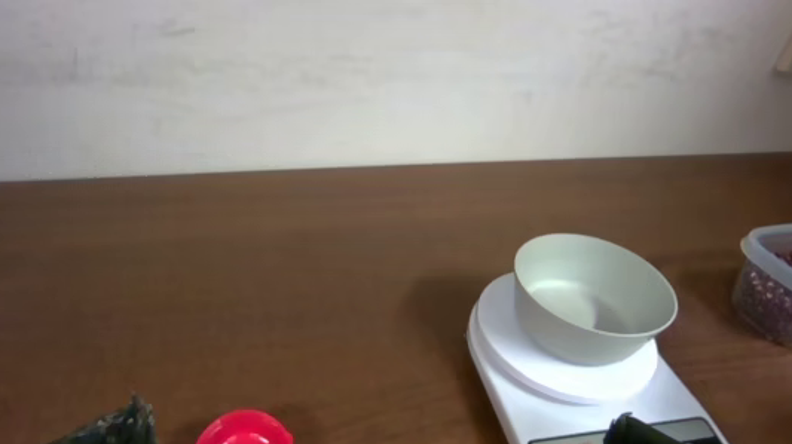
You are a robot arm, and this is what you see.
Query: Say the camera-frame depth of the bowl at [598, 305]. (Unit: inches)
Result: 16.0 inches.
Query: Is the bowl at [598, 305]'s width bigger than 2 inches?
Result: Yes.
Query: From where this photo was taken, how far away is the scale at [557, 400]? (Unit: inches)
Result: 13.7 inches.
